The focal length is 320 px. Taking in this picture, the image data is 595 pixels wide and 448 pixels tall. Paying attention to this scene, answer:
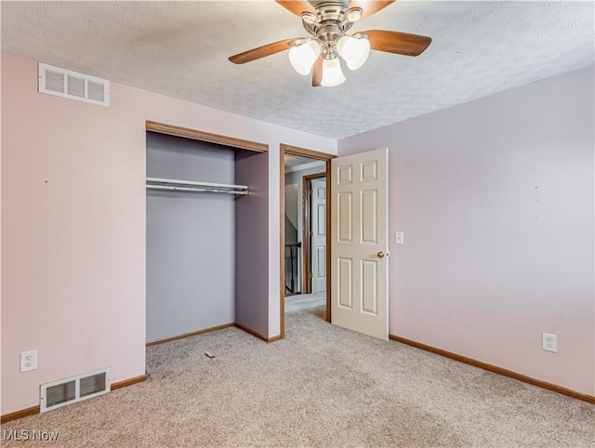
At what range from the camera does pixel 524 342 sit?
2408 millimetres

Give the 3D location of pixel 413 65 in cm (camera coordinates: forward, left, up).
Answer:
(206, -75, 103)

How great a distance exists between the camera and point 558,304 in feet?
7.38

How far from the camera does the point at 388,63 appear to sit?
203 centimetres

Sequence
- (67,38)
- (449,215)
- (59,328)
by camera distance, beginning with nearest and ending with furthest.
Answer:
(67,38) < (59,328) < (449,215)

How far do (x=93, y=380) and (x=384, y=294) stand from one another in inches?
102

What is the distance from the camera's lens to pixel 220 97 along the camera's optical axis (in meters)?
2.58

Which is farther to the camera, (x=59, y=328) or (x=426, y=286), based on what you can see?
(x=426, y=286)

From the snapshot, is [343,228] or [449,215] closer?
[449,215]

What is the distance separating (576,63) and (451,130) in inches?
35.9

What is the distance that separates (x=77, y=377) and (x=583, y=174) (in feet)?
12.1

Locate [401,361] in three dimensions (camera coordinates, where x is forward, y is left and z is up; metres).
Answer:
(2.77, -0.91, -1.20)

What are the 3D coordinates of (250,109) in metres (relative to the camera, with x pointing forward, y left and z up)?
(2.84, 0.42, 1.03)

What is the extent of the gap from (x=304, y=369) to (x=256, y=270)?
3.88 feet

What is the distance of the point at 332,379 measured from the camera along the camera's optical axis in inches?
95.6

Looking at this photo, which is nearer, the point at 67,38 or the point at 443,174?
the point at 67,38

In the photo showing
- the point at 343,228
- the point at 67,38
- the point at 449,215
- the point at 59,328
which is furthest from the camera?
the point at 343,228

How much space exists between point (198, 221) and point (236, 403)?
197 cm

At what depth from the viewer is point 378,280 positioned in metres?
3.32

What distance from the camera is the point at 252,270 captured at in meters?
3.48

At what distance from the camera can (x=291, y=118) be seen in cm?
308

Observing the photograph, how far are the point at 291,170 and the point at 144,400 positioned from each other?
13.9ft

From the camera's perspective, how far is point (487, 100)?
2.59m
